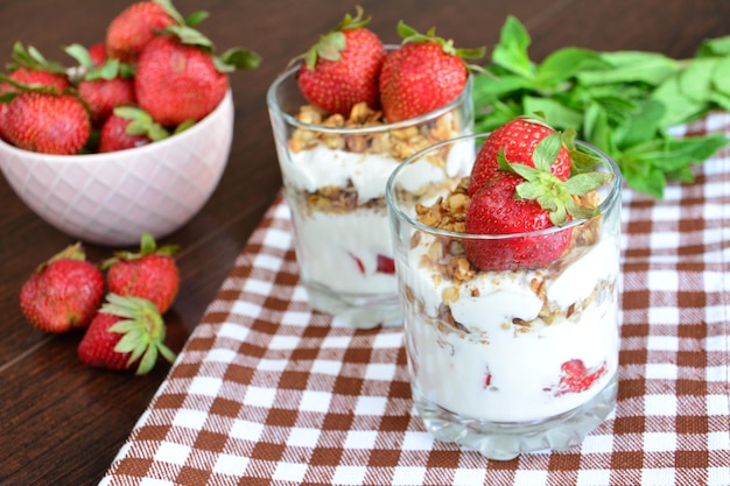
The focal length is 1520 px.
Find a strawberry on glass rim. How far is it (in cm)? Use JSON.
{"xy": [526, 204], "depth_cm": 48.6}
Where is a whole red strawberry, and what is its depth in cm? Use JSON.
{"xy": [343, 68], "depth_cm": 59.5}
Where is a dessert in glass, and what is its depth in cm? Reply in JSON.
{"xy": [505, 309], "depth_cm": 49.4}
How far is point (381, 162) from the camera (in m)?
0.58
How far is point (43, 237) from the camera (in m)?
0.70
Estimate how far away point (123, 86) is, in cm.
67.2
